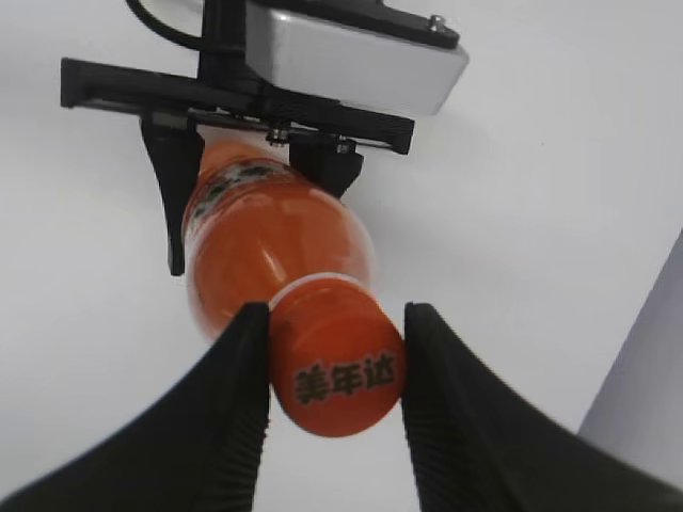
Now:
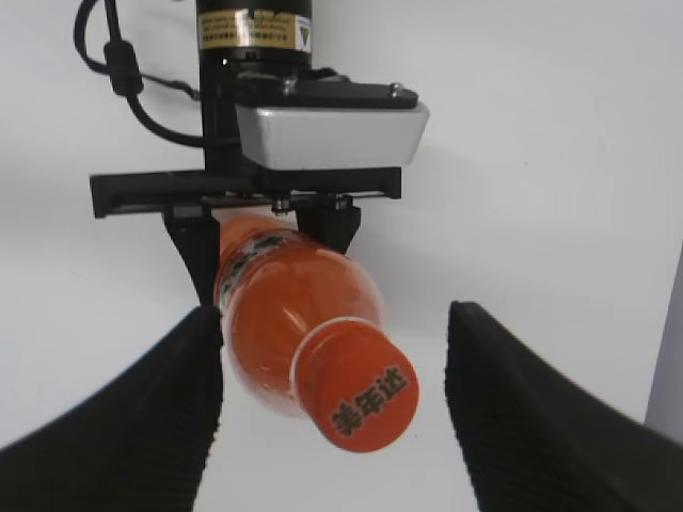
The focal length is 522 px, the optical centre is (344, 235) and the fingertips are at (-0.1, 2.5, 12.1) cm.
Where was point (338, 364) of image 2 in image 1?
[317, 327]
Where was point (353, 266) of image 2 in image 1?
[350, 215]
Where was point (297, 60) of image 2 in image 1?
out of view
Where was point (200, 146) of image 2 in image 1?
[196, 49]
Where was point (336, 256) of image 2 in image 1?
[332, 201]
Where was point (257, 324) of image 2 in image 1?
[228, 261]
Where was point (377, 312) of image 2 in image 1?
[368, 272]
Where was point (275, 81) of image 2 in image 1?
out of view
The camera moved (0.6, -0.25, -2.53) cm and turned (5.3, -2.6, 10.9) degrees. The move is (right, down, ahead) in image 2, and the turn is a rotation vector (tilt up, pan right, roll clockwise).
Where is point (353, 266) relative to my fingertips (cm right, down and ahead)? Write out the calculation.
Same point in image 1: (350, 215)
Lens distortion: small
Corrected for the turn = (350, 215) rotated by (-5.3, 2.6, -10.9) degrees = (374, 260)
Shift in x = 374 - 353 = 21 px
Pixels from centre = 374 - 344 = 30 px
Depth = (focal length * move right - pixels from centre * move ahead) / shift = (522 * 0.6 - 30 * (-2.53)) / 21 = (313.2 - (-75.9)) / 21 = 389.1 / 21 = 18.5 cm
Right of the camera = (x - centre x) * depth / focal length = (353 - 344) * 18.5 / 522 = 0.3 cm
Down from the camera = (y - centre y) * depth / focal length = (266 - 235) * 18.5 / 522 = 1.1 cm
Offset = (right, down, depth) - fingertips = (0.3, 1.1, 18.5) - (-0.1, 2.5, 12.1) = (0.4, -1.4, 6.4) cm
Between the fingers? no
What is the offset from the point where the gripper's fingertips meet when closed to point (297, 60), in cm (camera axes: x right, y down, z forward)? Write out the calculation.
Same point in image 1: out of view, so can't triangulate
Depth by eye ~ 24.7 cm
Right of the camera = (x - centre x) * depth / focal length = (297 - 344) * 24.7 / 522 = -2.2 cm
Down from the camera = (y - centre y) * depth / focal length = (60 - 235) * 24.7 / 522 = -8.3 cm
Offset = (right, down, depth) - fingertips = (-2.2, -8.3, 24.7) - (-0.1, 2.5, 12.1) = (-2.1, -10.8, 12.6) cm
Between the fingers? no
